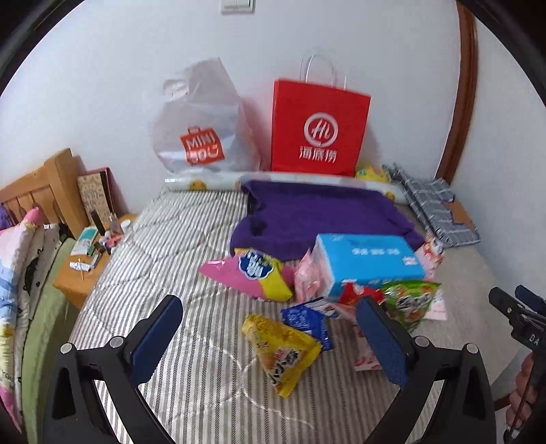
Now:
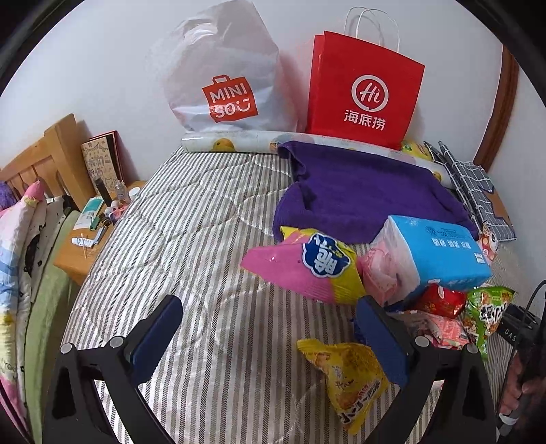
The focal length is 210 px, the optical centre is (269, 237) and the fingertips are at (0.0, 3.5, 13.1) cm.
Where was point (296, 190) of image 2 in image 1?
[246, 221]
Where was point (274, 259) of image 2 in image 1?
[221, 268]
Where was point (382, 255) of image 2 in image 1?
[307, 264]
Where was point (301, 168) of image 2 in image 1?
[257, 203]
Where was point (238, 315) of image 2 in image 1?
[202, 310]
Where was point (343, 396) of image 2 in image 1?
[264, 358]
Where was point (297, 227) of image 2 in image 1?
[243, 248]
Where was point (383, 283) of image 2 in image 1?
[305, 284]
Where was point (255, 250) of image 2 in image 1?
[209, 263]
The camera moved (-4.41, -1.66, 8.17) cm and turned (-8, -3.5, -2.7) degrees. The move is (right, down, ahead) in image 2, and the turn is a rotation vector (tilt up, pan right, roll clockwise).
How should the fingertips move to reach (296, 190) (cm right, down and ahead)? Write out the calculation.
Match in image 1: (246, 221)
Lens distortion: small
Without the rotation = (246, 221) rotated by (8, 3.5, 2.7) degrees = (260, 190)
Shift in x = 260 − 296 = -36 px
Pixels from centre = 260 − 269 = -9 px
Depth = (focal length × move right − pixels from centre × move ahead) / shift = (210 × (-4.41) − (-9) × 8.17) / (-36) = (-926.1 − (-73.53)) / (-36) = -852.57 / (-36) = 23.7 cm
Right of the camera = (x − centre x) × depth / focal length = (296 − 269) × 23.7 / 210 = 3.0 cm
Down from the camera = (y − centre y) × depth / focal length = (190 − 237) × 23.7 / 210 = -5.3 cm
Offset = (right, down, depth) − fingertips = (3.0, -5.3, 23.7) − (0.0, 3.5, 13.1) = (3.0, -8.8, 10.6) cm
If I closed now, would that point be between the fingertips? no
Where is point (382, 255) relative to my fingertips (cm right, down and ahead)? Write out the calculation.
Match in image 1: (307, 264)
Lens distortion: too large to triangulate
Depth by eye ≈ 17.8 cm
Right of the camera ≈ 10.6 cm
Down from the camera ≈ 1.7 cm
Offset = (right, down, depth) − fingertips = (10.6, 1.7, 17.8) − (0.0, 3.5, 13.1) = (10.6, -1.8, 4.7) cm
If I closed now, would that point be between the fingertips? no
